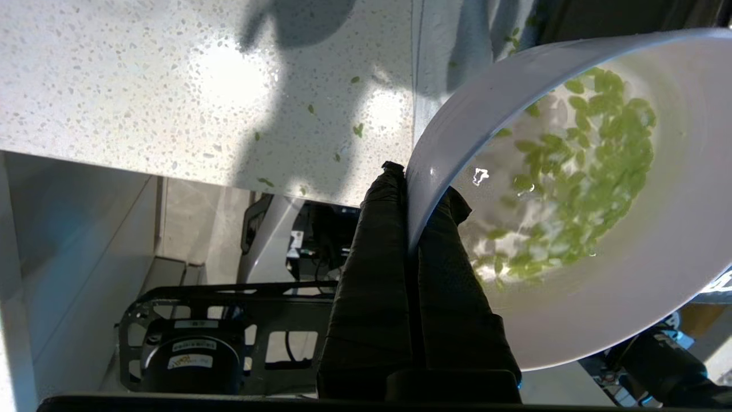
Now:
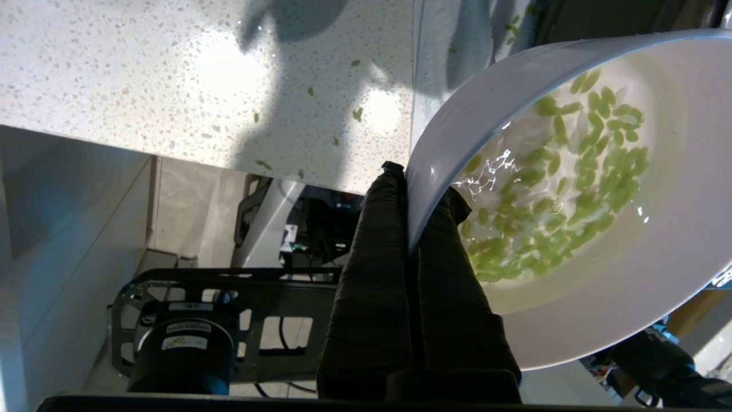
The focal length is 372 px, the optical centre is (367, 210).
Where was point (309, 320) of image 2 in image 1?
[314, 334]
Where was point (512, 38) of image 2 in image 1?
[513, 49]
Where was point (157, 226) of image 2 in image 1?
[165, 234]
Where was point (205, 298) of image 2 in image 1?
[210, 315]
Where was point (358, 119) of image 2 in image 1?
[359, 134]
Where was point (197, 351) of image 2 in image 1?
[202, 370]
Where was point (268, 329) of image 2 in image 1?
[274, 343]
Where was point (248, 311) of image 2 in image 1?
[253, 326]
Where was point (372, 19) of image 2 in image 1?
[371, 36]
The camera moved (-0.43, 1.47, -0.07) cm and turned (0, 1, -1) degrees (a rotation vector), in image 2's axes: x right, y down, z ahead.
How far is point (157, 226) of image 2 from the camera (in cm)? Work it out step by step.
In image 1: (165, 234)
Lens distortion: small
Corrected for the turn = (165, 234) rotated by (0, -1, 1) degrees = (156, 231)
Disparity in y = 231 − 226 = 5 px, too small to triangulate
Estimated depth ≈ 137.0 cm
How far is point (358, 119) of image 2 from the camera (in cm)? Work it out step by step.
In image 1: (359, 134)
Lens distortion: small
Corrected for the turn = (359, 134) rotated by (0, -1, 1) degrees = (354, 134)
Disparity in y = 134 − 119 = 15 px
Pixels from centre = 134 − 210 = -76 px
Depth = (focal length × move down − pixels from centre × move ahead) ÷ disparity = (372 × 1.47 − (-76) × (-0.07)) ÷ 15 = (546.84 − 5.32) ÷ 15 = 541.52 ÷ 15 = 36.1 cm
